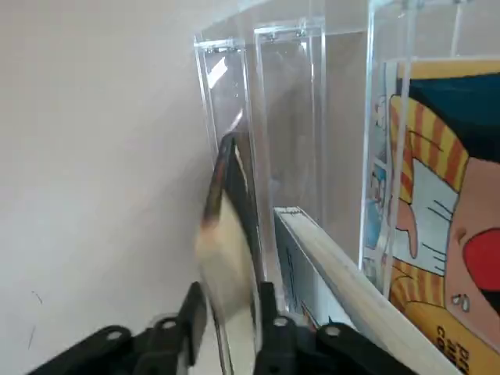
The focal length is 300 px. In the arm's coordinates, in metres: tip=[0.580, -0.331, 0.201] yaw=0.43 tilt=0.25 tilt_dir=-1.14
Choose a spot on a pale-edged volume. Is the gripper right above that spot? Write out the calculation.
Pale-edged volume: pixel (343, 274)
Going straight down, the gripper lands at: (234, 294)
Gap right in the image ≈ 0.060 m
Gap up in the image ≈ 0.002 m
Image right, in the arm's axes = (cos(yaw), sin(yaw)) = (cos(0.43), sin(0.43)) = (0.909, 0.417)
Image up, in the arm's axes = (-sin(yaw), cos(yaw)) = (-0.417, 0.909)
Move = gap right × image right + gap up × image up = 0.060 × (0.909, 0.417) + 0.002 × (-0.417, 0.909) = (0.054, 0.027) m
Target = tip + move = (0.580, -0.331) + (0.054, 0.027) = (0.634, -0.304) m
Length of the move = √(0.054² + 0.027²) = 0.060 m
Lined up (within 0.02 m)? 0.060 ≥ 0.02, so no
